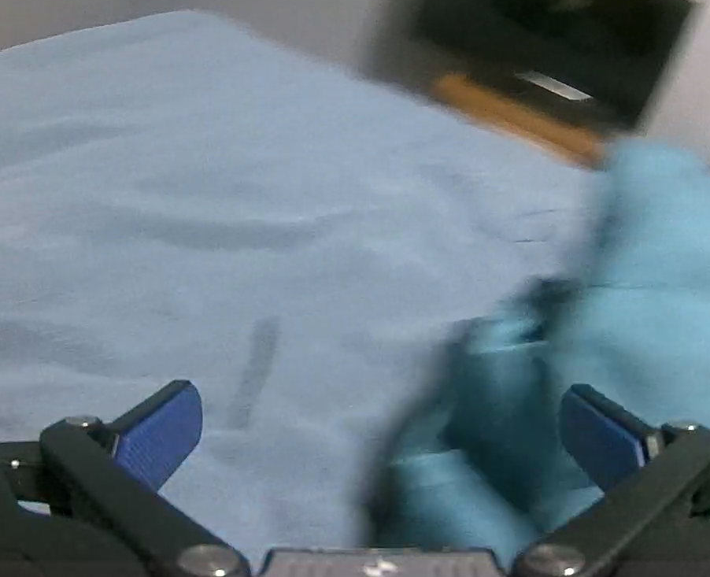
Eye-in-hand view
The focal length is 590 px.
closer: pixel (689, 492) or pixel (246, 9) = Pixel (689, 492)
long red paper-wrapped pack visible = No
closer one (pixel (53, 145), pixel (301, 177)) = Pixel (53, 145)
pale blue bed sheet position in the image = (67, 228)
